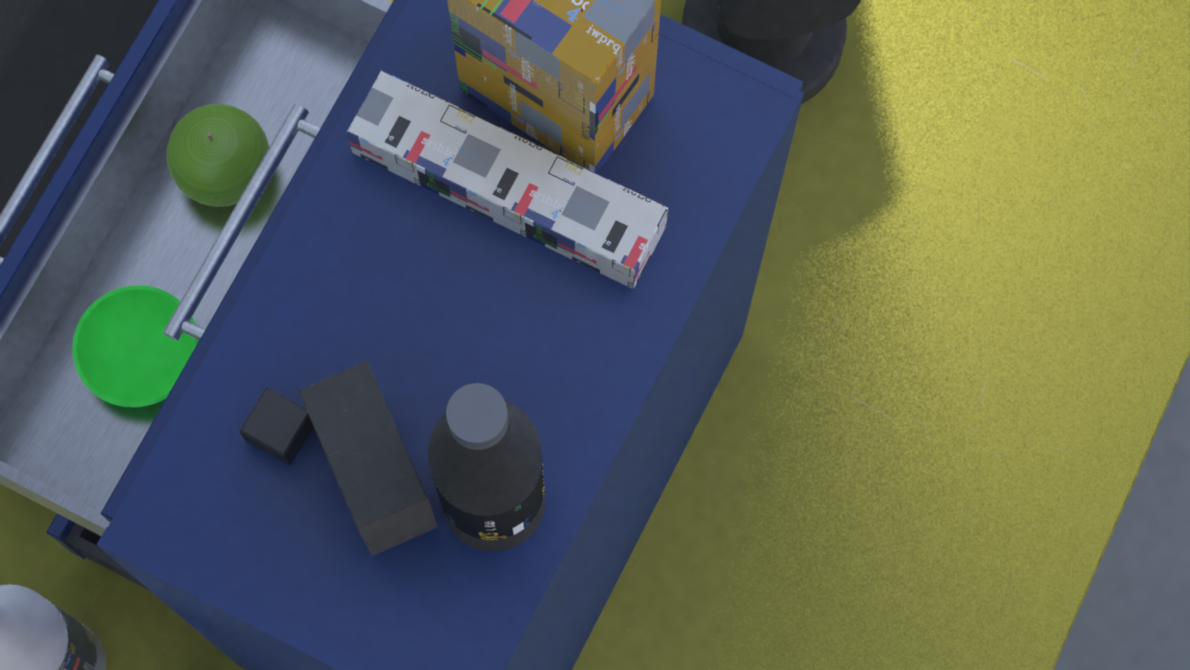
Seen from the camera, of the point at (801, 56) and the box seen at (368, 458) the further one is the point at (801, 56).
Between the point at (94, 331) and the bottle seen at (487, 469), the one lying at greater depth is the point at (94, 331).
When the point at (99, 105) and the point at (397, 584) are compared by distance to the camera, the closer is the point at (397, 584).
